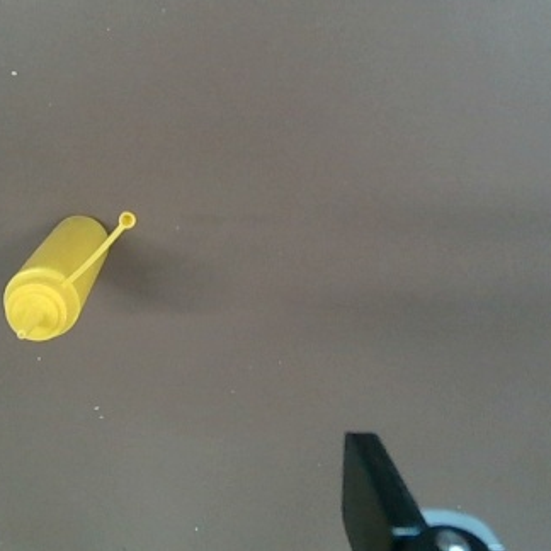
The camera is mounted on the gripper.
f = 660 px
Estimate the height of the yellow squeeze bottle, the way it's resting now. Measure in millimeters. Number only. 158
